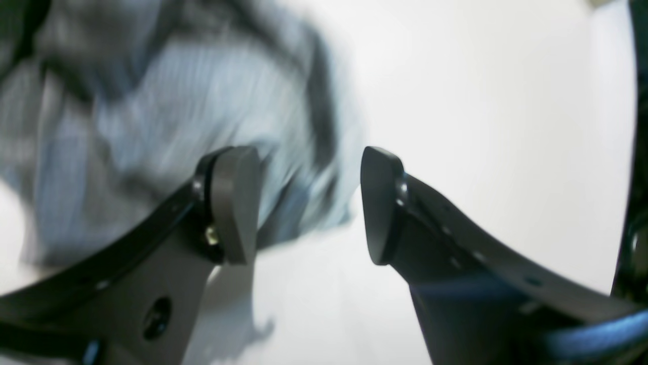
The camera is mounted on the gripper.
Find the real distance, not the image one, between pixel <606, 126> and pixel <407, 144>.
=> Around 44.2 centimeters.
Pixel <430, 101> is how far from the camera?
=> I'd estimate 30.4 centimeters.
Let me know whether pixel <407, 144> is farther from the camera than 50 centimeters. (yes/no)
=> No.
